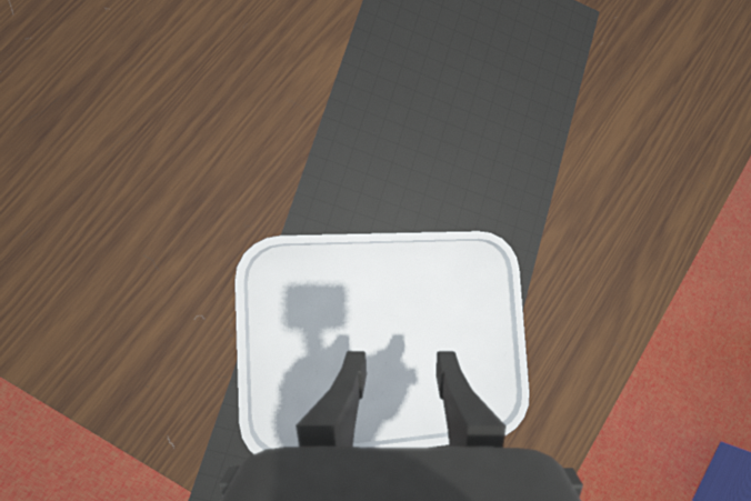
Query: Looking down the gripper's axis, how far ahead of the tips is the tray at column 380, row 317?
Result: Around 9.0 centimeters.
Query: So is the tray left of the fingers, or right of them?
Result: Left.
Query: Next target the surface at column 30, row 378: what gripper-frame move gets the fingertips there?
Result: Left 24.6 centimeters, down 4.3 centimeters and forward 4.7 centimeters.
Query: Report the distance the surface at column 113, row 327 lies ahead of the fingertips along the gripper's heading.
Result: Around 6.6 centimeters.
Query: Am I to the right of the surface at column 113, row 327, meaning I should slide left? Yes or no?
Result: Yes.
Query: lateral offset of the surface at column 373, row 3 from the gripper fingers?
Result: Left 2.3 centimeters.
